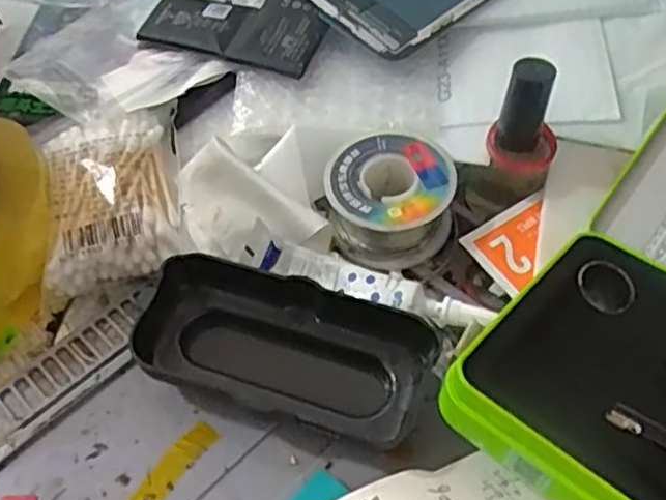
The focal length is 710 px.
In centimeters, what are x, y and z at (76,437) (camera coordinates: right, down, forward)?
(-9.6, 7.0, 26.3)

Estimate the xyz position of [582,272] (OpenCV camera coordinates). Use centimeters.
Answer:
(9.3, 0.8, 27.3)

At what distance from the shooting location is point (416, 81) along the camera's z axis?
33.4 centimetres

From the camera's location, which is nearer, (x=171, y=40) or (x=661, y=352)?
(x=661, y=352)

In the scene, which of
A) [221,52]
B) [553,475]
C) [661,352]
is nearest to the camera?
[553,475]

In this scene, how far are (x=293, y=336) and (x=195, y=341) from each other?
0.136 feet

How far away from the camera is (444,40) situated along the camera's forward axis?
34.2 cm

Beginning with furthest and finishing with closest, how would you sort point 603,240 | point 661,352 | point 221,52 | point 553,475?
point 221,52, point 603,240, point 661,352, point 553,475

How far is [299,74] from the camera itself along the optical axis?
334 millimetres

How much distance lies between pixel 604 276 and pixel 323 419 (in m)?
0.12

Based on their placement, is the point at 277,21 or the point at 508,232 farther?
the point at 277,21

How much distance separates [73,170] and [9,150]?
0.090 feet

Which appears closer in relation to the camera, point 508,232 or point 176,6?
point 508,232

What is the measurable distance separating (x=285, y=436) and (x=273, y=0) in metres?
0.22

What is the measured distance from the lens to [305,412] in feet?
0.88

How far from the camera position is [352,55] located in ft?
1.11

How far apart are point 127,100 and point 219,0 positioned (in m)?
0.08

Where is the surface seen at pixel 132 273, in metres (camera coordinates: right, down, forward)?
(-0.087, 0.010, 0.306)

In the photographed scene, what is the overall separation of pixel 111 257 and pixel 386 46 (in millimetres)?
158

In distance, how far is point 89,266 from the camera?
0.30 meters

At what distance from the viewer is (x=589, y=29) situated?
1.138 feet

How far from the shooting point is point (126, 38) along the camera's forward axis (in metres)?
0.37

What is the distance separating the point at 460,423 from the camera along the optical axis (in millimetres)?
234
